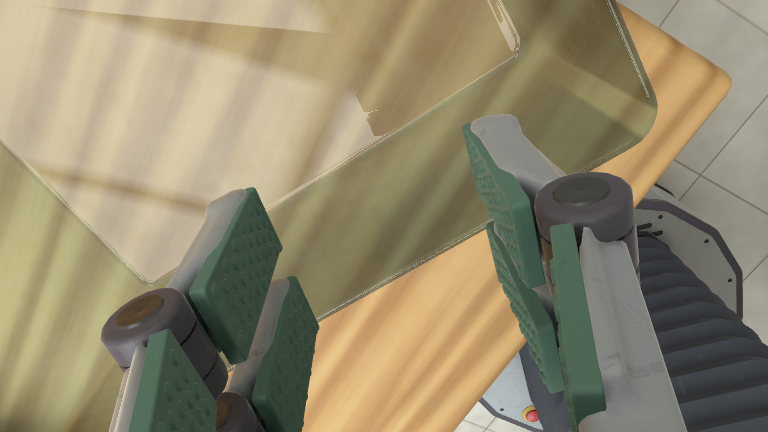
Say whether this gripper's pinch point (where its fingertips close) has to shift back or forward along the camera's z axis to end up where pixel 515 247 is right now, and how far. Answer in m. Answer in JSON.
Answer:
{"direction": "back", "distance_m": 0.032}

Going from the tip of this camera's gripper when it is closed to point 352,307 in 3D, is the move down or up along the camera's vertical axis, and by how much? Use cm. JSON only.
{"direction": "down", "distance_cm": 6.6}

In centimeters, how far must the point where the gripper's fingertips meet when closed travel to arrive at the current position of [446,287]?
32.2

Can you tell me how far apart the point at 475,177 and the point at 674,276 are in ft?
2.748

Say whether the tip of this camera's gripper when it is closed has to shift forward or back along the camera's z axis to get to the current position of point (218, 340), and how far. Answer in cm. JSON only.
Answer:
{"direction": "back", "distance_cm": 2.8}

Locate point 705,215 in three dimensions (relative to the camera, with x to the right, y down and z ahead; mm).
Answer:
(763, -1, 1261)

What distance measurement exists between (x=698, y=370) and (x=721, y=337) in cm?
7.9

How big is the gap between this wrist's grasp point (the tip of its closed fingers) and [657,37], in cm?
32.6

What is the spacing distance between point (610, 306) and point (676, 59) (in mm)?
368

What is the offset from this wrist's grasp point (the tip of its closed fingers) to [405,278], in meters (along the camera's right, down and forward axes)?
(0.018, 0.039, 0.309)

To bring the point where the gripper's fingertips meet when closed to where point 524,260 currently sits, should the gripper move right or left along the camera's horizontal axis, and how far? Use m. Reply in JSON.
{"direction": "right", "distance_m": 0.026}

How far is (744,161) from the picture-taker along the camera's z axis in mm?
1202

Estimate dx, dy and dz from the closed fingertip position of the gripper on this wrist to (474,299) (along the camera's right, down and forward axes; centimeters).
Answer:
(7.7, 5.9, 32.0)

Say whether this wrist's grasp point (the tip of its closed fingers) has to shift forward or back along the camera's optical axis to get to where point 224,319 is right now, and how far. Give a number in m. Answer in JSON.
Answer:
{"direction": "back", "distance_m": 0.029}

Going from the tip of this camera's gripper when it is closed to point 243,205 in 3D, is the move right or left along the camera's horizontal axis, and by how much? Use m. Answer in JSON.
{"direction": "left", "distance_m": 0.035}

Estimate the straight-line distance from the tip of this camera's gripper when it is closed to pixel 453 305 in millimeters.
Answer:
334

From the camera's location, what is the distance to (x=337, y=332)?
0.468 m

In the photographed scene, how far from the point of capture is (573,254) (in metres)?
0.078

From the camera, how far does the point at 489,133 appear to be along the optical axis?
123mm

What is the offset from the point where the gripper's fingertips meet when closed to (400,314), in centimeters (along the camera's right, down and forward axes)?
(1.4, 7.2, 32.5)
